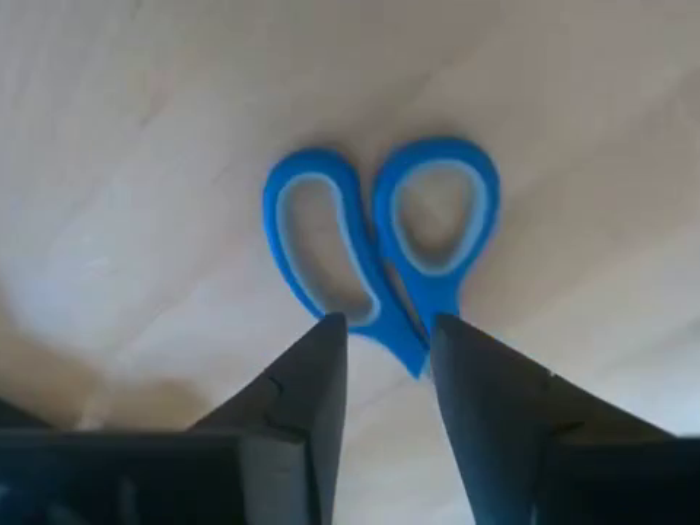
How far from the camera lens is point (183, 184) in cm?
14.9

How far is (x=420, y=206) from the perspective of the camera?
155 mm

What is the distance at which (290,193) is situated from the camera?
5.95 inches

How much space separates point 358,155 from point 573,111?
0.206 ft

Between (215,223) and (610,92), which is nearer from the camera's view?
(610,92)

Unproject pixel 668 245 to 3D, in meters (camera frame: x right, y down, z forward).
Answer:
(0.108, -0.006, 0.164)

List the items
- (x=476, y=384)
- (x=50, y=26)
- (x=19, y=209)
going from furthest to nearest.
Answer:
1. (x=19, y=209)
2. (x=50, y=26)
3. (x=476, y=384)

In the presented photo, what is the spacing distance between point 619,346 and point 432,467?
4.12 inches

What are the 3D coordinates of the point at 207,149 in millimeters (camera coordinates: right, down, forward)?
(-43, -34, 143)

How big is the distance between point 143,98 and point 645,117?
0.472 ft

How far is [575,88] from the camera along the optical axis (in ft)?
0.440

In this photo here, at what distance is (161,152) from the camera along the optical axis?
14.3cm

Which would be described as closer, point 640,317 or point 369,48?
point 369,48

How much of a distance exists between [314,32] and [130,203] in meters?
0.079

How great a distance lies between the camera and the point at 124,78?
131 mm

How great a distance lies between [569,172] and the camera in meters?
0.148

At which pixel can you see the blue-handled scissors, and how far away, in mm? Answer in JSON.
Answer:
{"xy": [381, 241], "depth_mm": 159}

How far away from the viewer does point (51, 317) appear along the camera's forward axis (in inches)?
7.07
